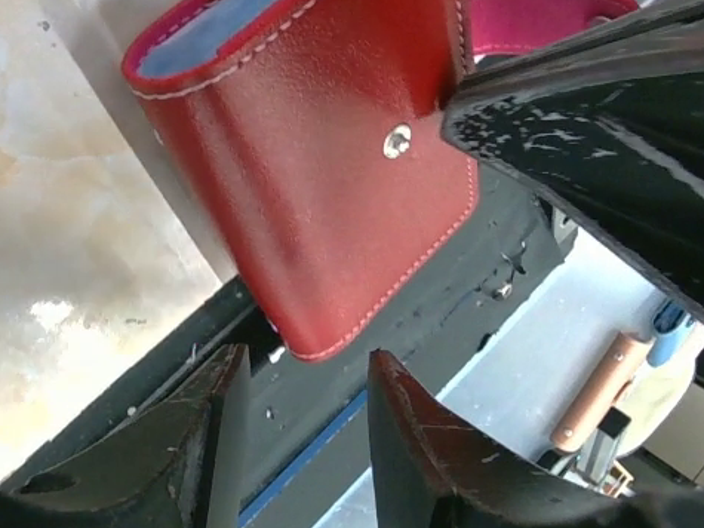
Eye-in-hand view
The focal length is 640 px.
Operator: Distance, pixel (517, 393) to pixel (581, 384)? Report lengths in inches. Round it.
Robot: 6 in
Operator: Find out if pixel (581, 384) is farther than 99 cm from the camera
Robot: no
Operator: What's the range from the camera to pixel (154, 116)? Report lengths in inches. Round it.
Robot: 4 in
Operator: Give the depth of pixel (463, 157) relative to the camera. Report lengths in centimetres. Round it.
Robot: 17 cm
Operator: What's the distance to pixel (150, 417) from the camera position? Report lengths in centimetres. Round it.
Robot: 10 cm
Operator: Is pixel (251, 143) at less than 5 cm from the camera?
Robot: no
